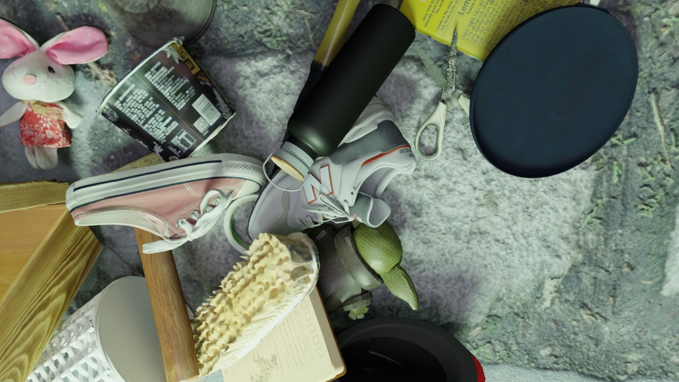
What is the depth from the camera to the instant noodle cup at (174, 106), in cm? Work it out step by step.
Edges: (97, 113), (183, 42)
True size across the view: about 13.6 cm
Apparent size = sqrt((183 - 97)^2 + (113 - 42)^2) = 112 px
Focal length: about 490 px
Depth = focal length * true size / apparent size = 490 * 13.6 / 112 = 59.5 cm
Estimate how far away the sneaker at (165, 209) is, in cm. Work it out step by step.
Edges: (74, 221), (265, 183)
True size across the view: about 23.0 cm
Apparent size = sqrt((265 - 74)^2 + (221 - 183)^2) = 195 px
Depth = focal length * true size / apparent size = 490 * 23.0 / 195 = 57.8 cm
